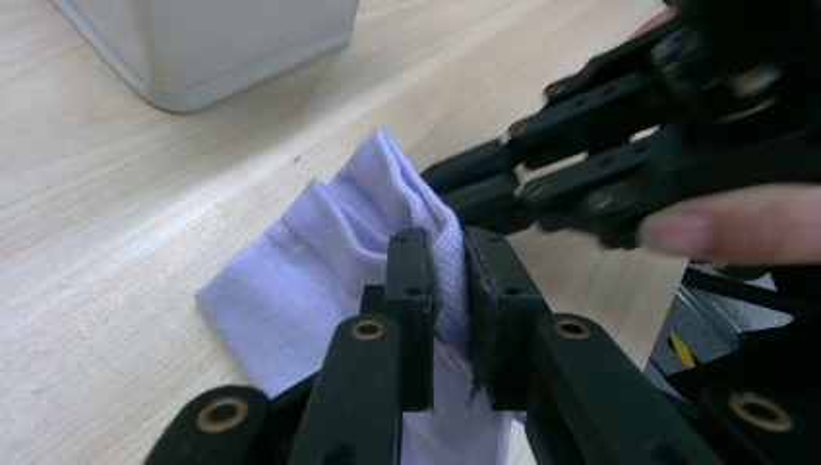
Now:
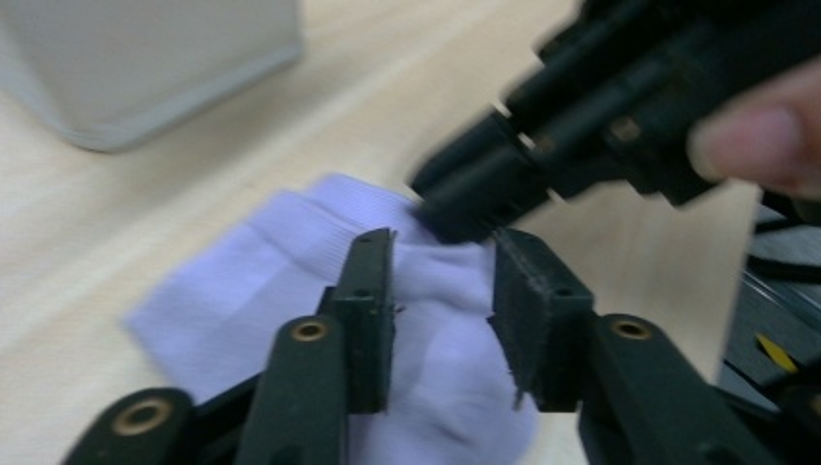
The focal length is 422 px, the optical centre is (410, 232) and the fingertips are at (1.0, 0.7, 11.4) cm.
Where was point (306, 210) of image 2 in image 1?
[334, 203]
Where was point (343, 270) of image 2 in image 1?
[388, 269]
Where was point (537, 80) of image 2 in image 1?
[542, 119]
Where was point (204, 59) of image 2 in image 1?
[275, 40]
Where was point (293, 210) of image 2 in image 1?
[324, 202]
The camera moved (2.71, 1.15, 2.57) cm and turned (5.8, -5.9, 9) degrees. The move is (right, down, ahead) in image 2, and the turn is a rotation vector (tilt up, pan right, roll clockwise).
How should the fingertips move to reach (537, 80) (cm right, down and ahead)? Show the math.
Match in image 1: (542, 119)
Lens distortion: small
Without the rotation = (542, 119) rotated by (-5.8, 5.9, -9) degrees = (571, 138)
Disparity in y = 138 - 80 = 58 px
Pixels from centre = 138 - 232 = -94 px
Depth = (focal length * move down - pixels from centre * move ahead) / disparity = (422 * 1.15 - (-94) * 2.57) / 58 = (485.3 - (-241.58)) / 58 = 726.88 / 58 = 12.5 cm
Right of the camera = (x - centre x) * depth / focal length = (537 - 410) * 12.5 / 422 = 3.8 cm
Down from the camera = (y - centre y) * depth / focal length = (80 - 232) * 12.5 / 422 = -4.5 cm
From the fingertips = (right, down, depth) - fingertips = (3.8, -4.5, 12.5) - (1.0, 0.7, 11.4) = (2.8, -5.2, 1.1) cm
Is that point where the fingertips would close? no
